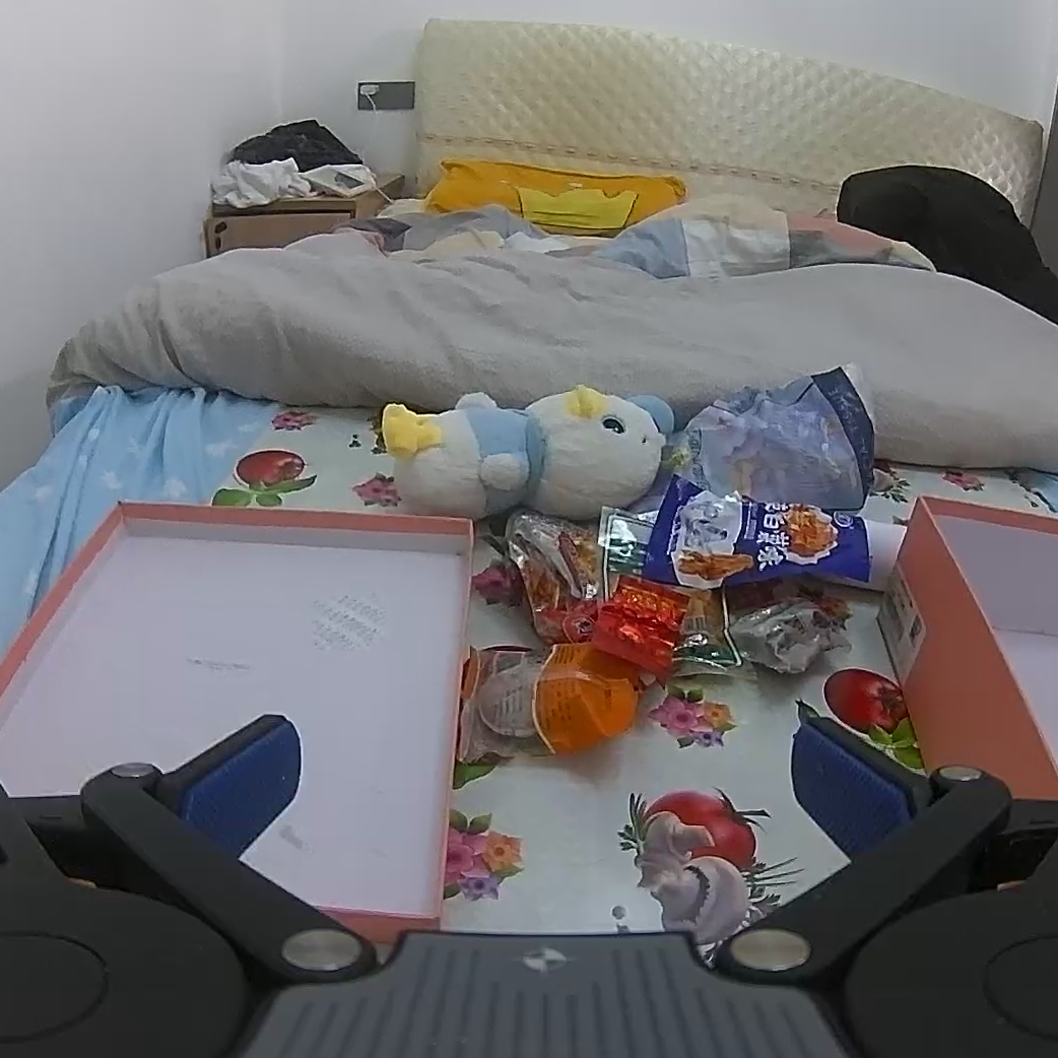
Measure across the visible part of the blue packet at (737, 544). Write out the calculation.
Real size ≈ 17.7 cm
Endpoints: (655, 526), (869, 573)
Size in pixels = sqrt((869 - 655)^2 + (573 - 526)^2) = 219 px
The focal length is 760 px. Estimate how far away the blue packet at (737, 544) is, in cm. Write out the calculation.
Distance = focal length * real size / size in pixels = 760 * 17.7 / 219 = 61.4 cm
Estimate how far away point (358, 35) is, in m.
1.837
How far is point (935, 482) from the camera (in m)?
0.794
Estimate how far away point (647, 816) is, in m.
0.422
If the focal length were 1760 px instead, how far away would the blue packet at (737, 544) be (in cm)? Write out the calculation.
Distance = focal length * real size / size in pixels = 1760 * 17.7 / 219 = 142.2 cm
